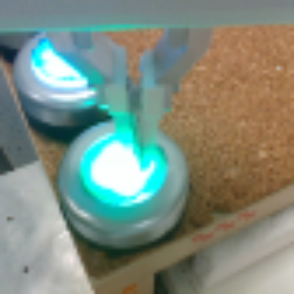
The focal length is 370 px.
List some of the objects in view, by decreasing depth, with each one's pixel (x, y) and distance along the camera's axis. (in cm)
silver round push light: [50, 89]; 20.8 cm
silver round push light: [113, 197]; 17.4 cm

